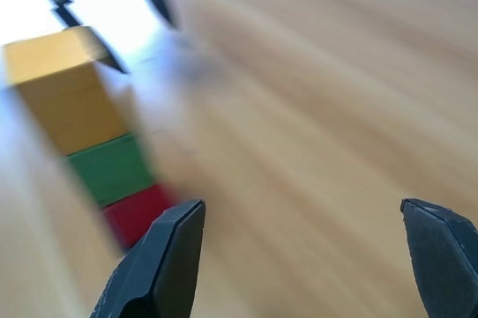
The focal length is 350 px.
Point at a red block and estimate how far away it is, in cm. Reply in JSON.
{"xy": [131, 216], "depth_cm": 20.7}
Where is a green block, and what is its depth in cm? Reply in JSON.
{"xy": [111, 167], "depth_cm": 17.9}
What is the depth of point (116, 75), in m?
0.351
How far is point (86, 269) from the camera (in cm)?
21.0
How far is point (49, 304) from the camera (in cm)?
19.6
